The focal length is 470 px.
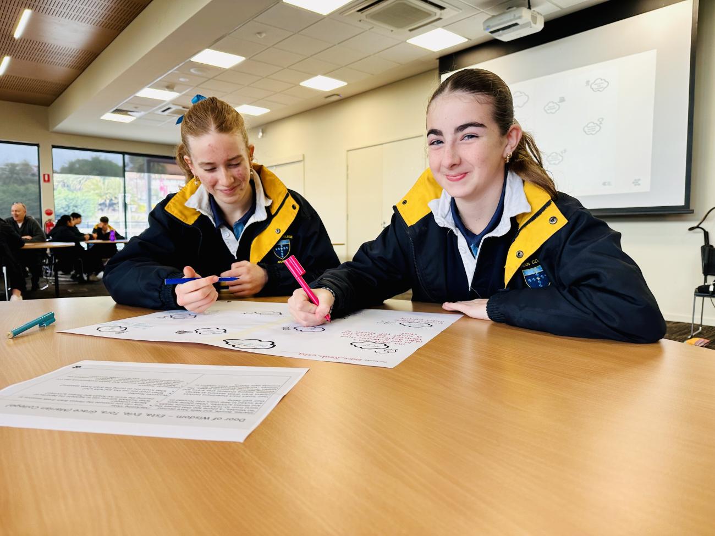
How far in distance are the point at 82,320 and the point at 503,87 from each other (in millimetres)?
1123

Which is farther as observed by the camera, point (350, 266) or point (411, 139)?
point (411, 139)

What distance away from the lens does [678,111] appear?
3502 mm

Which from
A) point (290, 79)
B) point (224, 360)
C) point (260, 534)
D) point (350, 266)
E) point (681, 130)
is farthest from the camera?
point (290, 79)

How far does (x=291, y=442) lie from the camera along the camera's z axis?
42 centimetres

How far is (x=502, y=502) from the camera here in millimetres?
323

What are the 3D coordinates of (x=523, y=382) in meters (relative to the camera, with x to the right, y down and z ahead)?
(0.20, 0.14, 0.57)

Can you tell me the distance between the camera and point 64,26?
17.0 ft

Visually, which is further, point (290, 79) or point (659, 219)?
point (290, 79)

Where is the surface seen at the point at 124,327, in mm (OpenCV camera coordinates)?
(-456, 117, 926)

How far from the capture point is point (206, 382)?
1.89 ft

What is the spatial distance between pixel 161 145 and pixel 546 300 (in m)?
10.7

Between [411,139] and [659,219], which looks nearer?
[659,219]

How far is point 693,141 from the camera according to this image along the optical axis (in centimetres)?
355

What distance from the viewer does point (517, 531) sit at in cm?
29

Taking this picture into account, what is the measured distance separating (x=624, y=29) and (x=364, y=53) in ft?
8.17

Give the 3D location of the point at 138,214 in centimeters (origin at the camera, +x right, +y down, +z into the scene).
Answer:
(-464, -113, 1005)

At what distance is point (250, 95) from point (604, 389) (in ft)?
22.6

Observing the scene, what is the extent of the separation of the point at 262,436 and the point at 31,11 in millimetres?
6068

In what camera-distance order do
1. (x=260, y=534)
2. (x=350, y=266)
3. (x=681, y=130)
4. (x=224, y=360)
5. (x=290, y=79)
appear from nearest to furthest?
(x=260, y=534)
(x=224, y=360)
(x=350, y=266)
(x=681, y=130)
(x=290, y=79)

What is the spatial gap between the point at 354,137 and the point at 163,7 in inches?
121

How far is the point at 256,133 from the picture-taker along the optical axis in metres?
8.74

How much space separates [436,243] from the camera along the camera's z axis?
1211 millimetres
